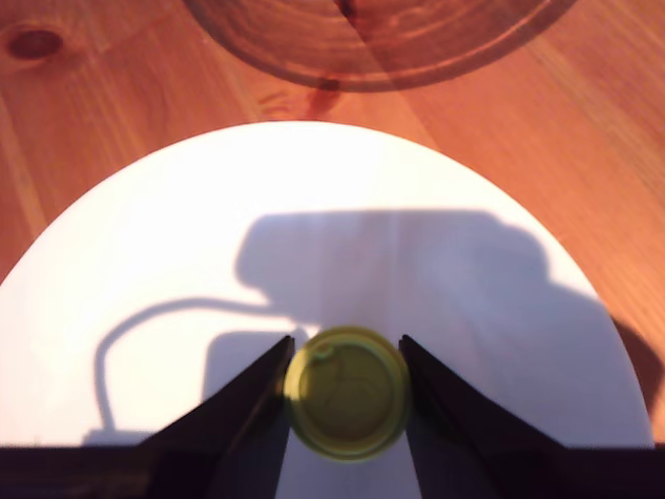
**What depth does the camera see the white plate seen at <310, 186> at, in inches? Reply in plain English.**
In this image, the depth of the white plate seen at <310, 186> is roughly 6.2 in.

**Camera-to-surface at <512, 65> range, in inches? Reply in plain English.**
The range from the camera to the surface at <512, 65> is 6.8 in.

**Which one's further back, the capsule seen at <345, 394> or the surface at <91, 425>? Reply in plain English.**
Given the capsule seen at <345, 394> and the surface at <91, 425>, the farther one from the lens is the surface at <91, 425>.

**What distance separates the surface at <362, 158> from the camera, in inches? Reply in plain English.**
The distance from the camera to the surface at <362, 158> is 6.0 in.

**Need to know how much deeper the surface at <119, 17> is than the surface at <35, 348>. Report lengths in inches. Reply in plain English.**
Measured from the camera, the surface at <119, 17> sits behind the surface at <35, 348> by 2.1 in.

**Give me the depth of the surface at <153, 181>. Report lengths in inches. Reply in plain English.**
Relative to the camera, the surface at <153, 181> sits at a depth of 6.3 in.

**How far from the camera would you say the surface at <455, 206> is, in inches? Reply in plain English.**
Looking through the camera, the surface at <455, 206> is about 5.7 in away.

